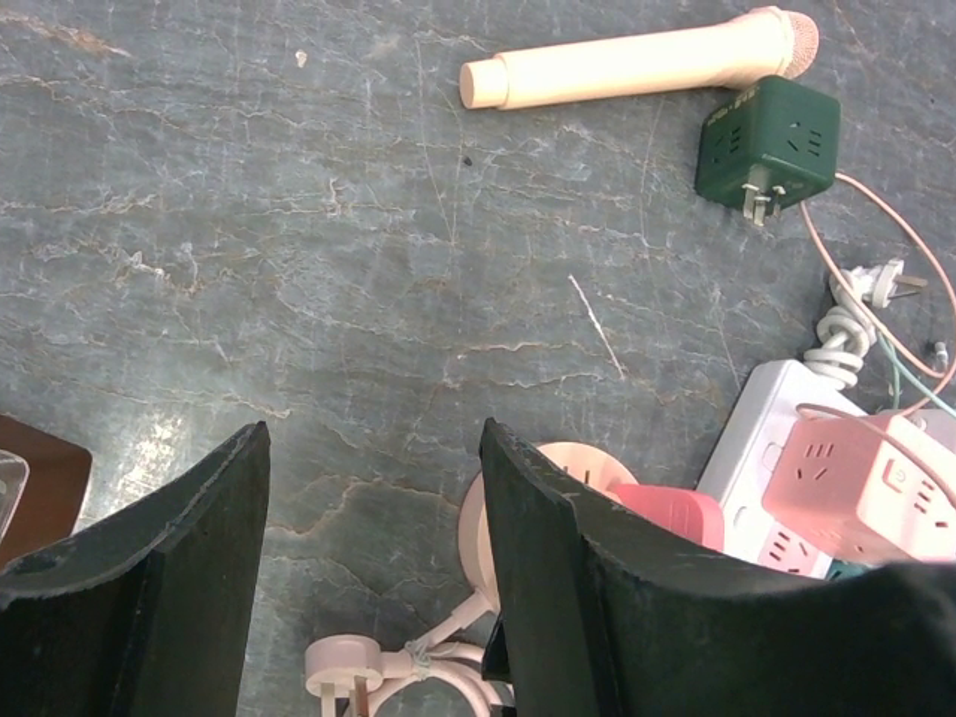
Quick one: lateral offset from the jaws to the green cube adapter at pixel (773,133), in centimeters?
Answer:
Probably 22.3 cm to the right.
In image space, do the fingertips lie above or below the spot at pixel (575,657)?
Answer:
The fingertips appear above the spot at pixel (575,657) in the frame.
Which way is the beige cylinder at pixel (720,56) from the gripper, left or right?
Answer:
Hmm, right.
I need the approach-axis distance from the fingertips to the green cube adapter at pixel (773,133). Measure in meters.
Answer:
0.249 m more.
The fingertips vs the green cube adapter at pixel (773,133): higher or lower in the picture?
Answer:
In the picture, the fingertips appear lower than the green cube adapter at pixel (773,133).
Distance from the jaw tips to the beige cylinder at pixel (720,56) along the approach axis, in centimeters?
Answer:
Around 31.1 cm forward.
